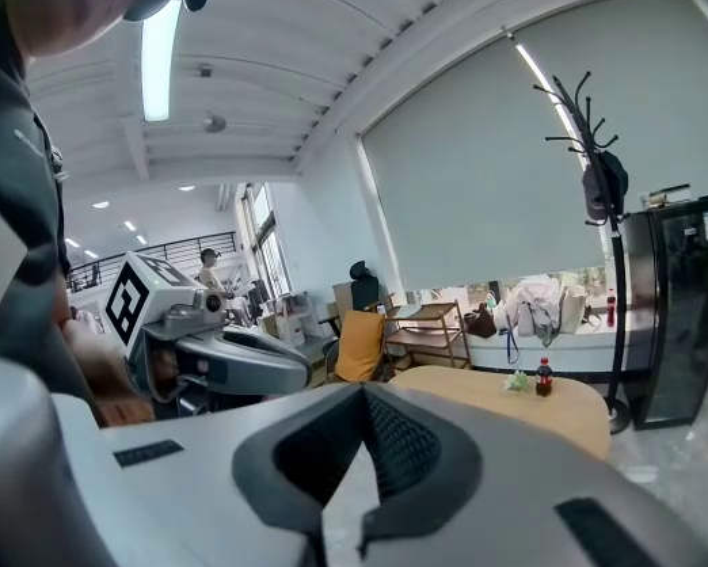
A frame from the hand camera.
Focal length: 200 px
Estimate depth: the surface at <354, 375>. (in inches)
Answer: ~51.2 inches
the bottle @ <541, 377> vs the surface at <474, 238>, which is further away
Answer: The surface at <474, 238>
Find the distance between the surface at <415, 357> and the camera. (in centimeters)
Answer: ~193.4 centimeters
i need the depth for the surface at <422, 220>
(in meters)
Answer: ~1.762 meters
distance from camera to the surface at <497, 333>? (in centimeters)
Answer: ~129.3 centimeters
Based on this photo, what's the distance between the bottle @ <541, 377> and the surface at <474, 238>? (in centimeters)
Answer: ~117.4 centimeters
